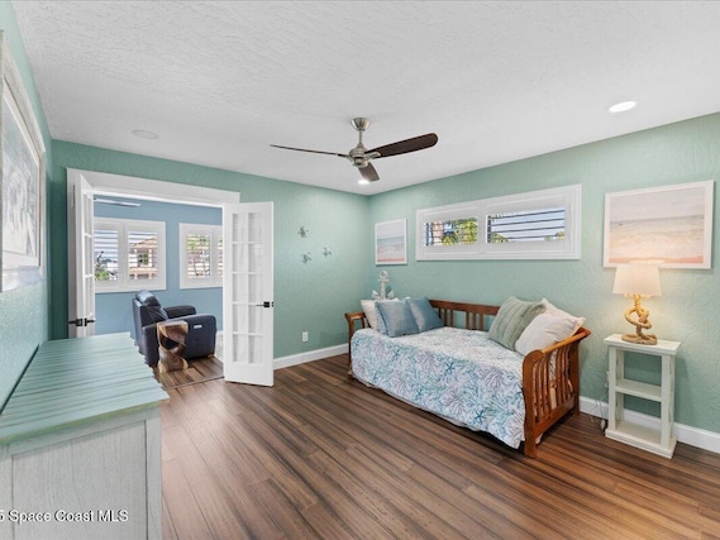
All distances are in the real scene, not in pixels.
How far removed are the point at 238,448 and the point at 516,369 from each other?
2.14 meters

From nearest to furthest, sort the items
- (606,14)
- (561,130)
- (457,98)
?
(606,14), (457,98), (561,130)

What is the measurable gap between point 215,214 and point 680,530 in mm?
7166

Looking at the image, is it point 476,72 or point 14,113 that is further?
point 476,72

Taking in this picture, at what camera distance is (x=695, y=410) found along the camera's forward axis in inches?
96.6

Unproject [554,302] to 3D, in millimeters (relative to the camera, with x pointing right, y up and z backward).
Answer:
(1897, -320, -3203)

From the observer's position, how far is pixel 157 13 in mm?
1458

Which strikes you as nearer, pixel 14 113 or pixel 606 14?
pixel 14 113

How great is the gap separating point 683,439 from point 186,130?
15.1ft

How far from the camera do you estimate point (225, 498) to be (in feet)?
6.35

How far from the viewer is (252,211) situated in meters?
3.76

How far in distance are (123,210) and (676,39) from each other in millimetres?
6960

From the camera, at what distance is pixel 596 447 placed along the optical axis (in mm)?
2440

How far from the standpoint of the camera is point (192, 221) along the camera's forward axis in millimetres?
6422

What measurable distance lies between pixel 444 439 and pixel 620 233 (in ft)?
7.42

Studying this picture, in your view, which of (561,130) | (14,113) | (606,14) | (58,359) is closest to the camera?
(14,113)

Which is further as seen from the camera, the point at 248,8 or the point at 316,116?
the point at 316,116

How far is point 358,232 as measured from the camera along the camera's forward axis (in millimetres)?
5184

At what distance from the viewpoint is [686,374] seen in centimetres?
249

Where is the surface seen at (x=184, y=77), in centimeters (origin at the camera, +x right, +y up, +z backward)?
(-104, 114, -196)

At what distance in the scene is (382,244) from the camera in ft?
16.6

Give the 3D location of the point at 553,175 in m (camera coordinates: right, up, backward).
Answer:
(1.89, 0.93, -3.21)

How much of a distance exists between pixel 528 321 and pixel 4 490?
331 cm
